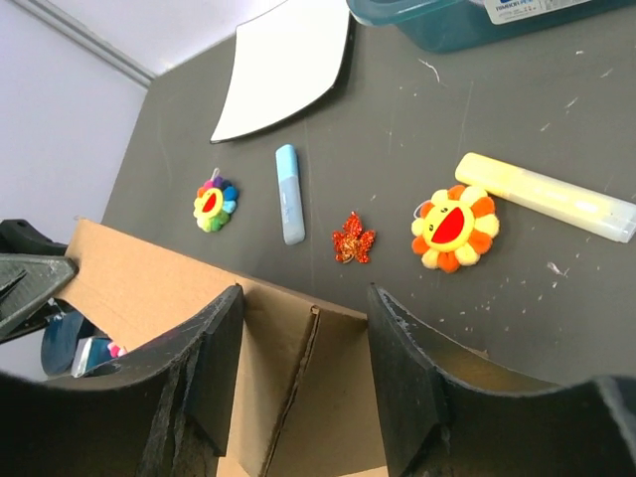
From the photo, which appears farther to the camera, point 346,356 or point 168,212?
point 168,212

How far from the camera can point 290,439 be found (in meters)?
0.127

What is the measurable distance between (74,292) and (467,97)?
338 mm

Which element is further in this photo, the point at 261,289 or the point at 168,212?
the point at 168,212

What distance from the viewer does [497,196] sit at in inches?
11.19

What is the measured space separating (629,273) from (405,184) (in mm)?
171

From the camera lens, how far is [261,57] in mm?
536

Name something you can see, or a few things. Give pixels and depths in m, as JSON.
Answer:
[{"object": "white square sheet", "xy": [288, 65], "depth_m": 0.487}, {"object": "rainbow flower toy", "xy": [215, 204], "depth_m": 0.490}]

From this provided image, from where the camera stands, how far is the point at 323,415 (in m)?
0.138

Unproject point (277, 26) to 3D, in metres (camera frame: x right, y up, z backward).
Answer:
(-0.056, 0.298, -0.535)

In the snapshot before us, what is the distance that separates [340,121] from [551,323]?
0.280 meters

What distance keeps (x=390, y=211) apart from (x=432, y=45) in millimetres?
159

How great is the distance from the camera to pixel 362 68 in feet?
1.391

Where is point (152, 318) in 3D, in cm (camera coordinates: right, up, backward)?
(-8.1, -3.7, -18.9)

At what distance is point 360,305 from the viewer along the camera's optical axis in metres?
0.329

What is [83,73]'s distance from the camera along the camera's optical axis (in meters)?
0.781

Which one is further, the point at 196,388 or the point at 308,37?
the point at 308,37

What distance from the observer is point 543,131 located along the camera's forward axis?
0.279 meters
